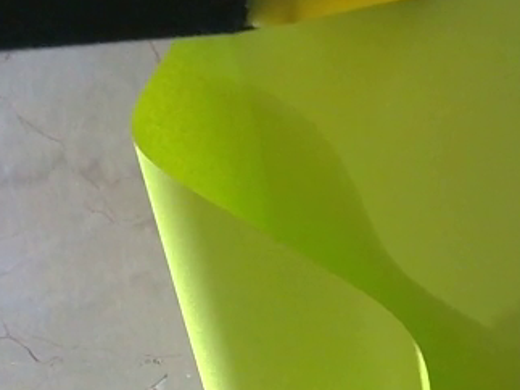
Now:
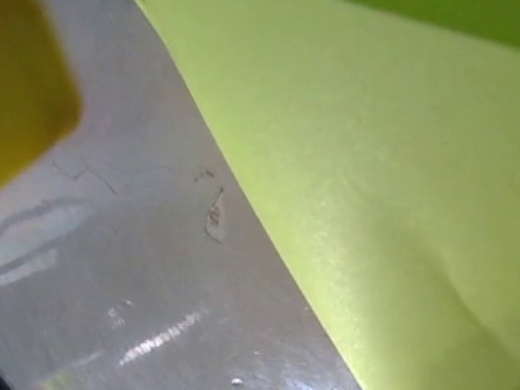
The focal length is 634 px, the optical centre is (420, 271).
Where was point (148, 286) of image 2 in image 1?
out of view
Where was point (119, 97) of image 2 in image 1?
[75, 286]
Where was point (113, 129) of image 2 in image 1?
[56, 309]
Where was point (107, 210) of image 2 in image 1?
[19, 373]
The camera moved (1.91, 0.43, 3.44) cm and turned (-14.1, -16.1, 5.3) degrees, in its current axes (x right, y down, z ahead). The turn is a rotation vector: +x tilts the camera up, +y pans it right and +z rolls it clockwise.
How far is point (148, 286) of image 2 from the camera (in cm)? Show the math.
In image 1: out of view, so can't triangulate
Estimated depth: about 13.6 cm
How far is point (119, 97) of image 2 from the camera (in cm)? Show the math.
In image 1: (75, 286)
Lens distortion: small
Without the rotation = (75, 286) rotated by (14.1, 16.1, -5.3) degrees = (272, 155)
Parallax in x = 272 - 119 = 153 px
Pixels from centre = 272 - 420 = -148 px
Depth = (focal length * move right - pixels from centre * move ahead) / parallax = (634 * 1.91 - (-148) * 3.44) / 153 = (1210.94 - (-509.12)) / 153 = 1720.06 / 153 = 11.2 cm
